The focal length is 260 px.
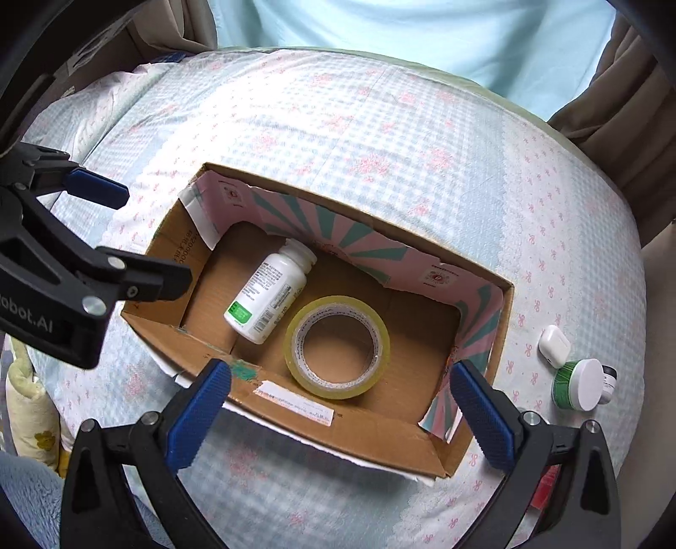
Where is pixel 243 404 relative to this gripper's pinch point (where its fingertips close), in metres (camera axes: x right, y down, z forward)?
(-0.062, 0.039, 0.018)

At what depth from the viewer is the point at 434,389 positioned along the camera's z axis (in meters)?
0.242

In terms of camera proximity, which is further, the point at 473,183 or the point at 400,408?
the point at 473,183

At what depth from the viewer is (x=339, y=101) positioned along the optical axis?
0.362 meters

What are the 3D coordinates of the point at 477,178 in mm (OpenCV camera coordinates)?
(203, -160, 315)

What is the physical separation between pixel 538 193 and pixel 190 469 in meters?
0.634

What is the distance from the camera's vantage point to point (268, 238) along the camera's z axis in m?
0.285

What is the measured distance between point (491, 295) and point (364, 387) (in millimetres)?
137

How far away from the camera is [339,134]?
33.6cm

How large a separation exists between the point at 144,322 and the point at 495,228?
0.418 m

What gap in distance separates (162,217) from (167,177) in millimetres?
83

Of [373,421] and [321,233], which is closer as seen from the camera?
[373,421]

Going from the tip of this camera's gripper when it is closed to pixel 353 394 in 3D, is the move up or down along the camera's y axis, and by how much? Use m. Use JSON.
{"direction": "down", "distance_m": 0.057}

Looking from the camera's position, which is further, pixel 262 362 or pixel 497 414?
pixel 262 362

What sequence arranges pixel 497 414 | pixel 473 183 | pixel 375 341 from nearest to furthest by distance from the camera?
pixel 497 414
pixel 375 341
pixel 473 183

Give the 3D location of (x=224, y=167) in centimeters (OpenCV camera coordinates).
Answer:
(-10.7, -11.4, 20.8)

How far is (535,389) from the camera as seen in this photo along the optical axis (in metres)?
0.240

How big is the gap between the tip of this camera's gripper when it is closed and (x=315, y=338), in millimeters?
135

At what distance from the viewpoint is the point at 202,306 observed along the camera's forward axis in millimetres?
267

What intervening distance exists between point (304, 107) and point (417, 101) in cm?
20.3

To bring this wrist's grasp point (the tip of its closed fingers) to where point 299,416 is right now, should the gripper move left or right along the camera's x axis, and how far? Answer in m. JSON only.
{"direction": "left", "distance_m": 0.029}

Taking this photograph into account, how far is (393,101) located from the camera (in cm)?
36.0

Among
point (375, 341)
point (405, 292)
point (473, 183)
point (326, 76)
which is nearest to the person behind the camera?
point (375, 341)

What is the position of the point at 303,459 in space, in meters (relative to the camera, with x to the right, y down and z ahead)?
(-0.036, 0.178, 0.225)

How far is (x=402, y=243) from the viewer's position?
19.7cm

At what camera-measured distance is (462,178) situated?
0.315 m

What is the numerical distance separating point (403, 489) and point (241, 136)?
535 millimetres
